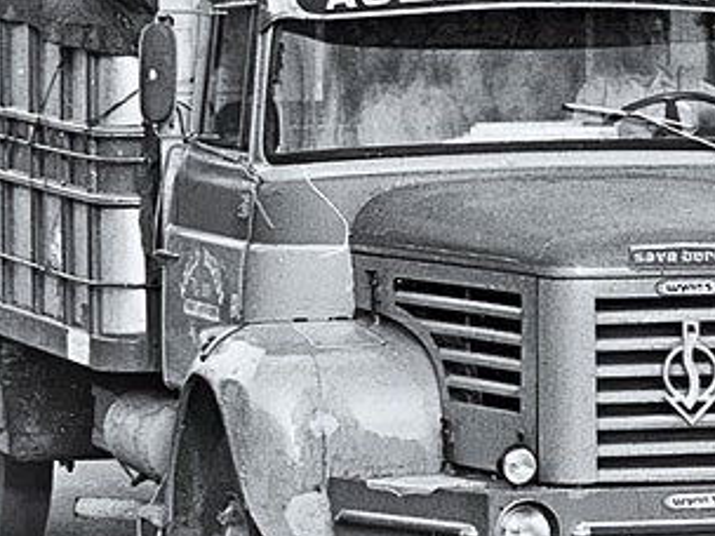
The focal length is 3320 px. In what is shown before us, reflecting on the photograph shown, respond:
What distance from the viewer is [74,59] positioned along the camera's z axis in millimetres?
12067

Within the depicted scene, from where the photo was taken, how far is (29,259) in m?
12.5

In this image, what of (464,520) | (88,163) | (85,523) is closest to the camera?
(464,520)

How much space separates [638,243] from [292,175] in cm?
150

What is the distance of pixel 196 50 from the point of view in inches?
456

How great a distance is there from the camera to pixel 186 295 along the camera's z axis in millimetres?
11371

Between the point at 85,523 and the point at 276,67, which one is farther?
the point at 85,523

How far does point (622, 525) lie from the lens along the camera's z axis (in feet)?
31.8

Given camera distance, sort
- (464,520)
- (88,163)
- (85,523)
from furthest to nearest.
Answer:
1. (85,523)
2. (88,163)
3. (464,520)

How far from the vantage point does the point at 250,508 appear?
33.2 feet

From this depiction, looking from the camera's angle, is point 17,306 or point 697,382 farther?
point 17,306

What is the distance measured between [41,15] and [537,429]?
3.34m

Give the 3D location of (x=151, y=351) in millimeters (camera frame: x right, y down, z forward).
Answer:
(-725, 294, 11713)

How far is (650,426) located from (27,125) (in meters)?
3.60

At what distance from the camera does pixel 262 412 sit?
398 inches

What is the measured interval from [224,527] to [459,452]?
0.97 metres

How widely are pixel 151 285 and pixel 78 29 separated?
986mm

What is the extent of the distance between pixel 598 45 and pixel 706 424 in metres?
1.72

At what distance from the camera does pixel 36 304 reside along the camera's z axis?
1246cm

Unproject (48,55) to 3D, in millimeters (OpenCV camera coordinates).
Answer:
(-1143, -787, 12270)

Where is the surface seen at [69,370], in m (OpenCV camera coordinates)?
(-1.14, 0.40, 13.15)

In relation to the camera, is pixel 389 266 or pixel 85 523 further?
pixel 85 523

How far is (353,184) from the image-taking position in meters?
10.7
